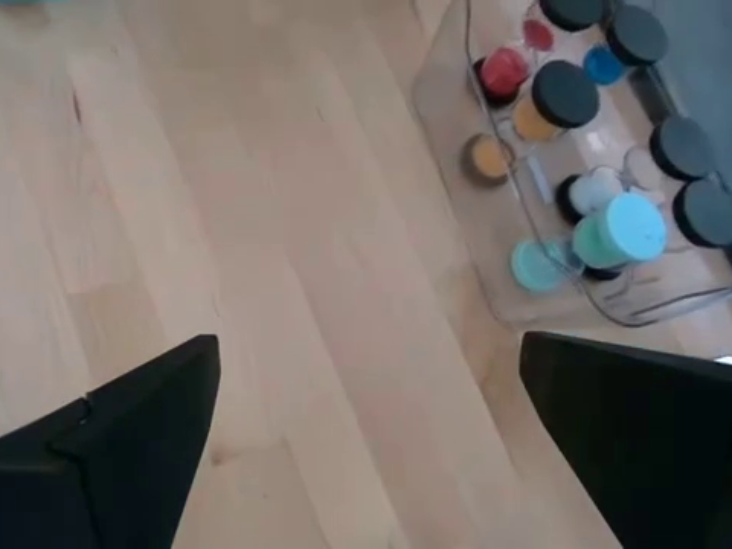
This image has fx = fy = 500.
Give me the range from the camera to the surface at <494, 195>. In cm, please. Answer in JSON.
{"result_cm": 40.9}
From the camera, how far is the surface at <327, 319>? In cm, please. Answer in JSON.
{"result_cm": 34.0}
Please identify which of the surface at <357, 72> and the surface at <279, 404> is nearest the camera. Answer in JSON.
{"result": "surface at <279, 404>"}
